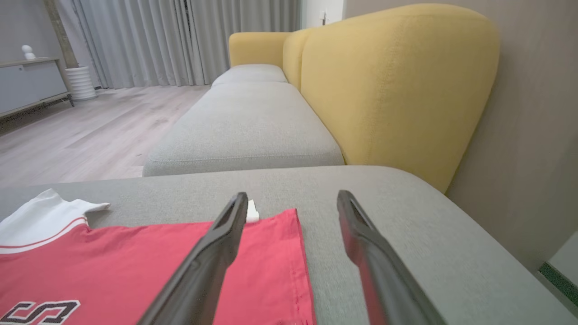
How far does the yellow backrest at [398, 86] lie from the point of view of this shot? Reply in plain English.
Close to 48.7 cm.
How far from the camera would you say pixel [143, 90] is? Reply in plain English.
It's about 296.0 cm away.
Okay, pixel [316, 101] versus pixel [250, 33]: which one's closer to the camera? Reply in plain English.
Pixel [316, 101] is in front.
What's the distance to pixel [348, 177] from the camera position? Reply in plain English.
It's about 43.1 cm away.
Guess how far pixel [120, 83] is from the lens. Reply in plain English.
I'd say 316.4 cm.
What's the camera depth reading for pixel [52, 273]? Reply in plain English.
That's 21.9 cm.
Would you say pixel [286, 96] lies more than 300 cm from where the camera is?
no
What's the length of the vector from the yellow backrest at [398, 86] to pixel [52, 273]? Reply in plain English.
Roughly 63.5 cm.
